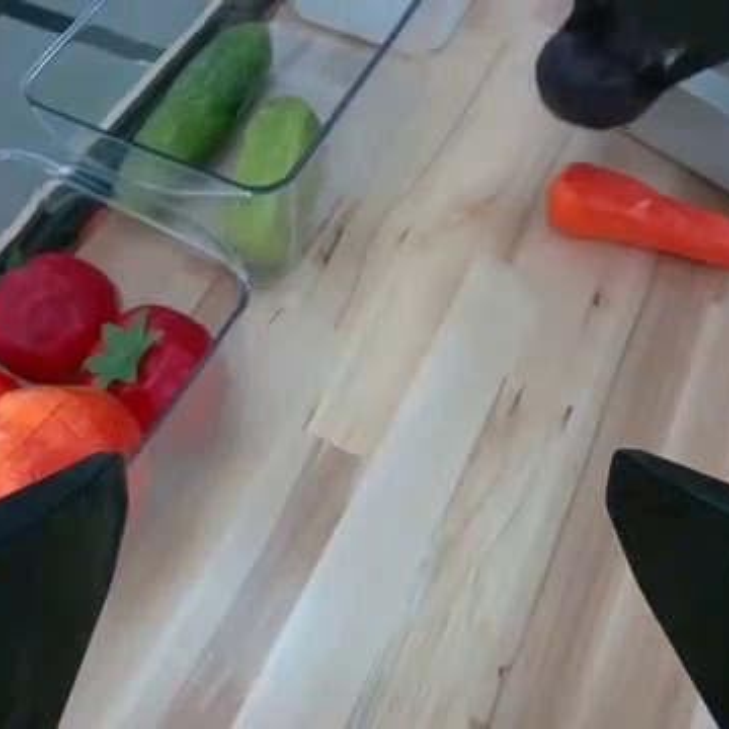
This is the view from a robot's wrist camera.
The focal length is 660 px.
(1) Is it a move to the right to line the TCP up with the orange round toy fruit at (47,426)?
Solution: no
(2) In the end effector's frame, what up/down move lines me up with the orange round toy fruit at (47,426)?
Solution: down: 45 mm
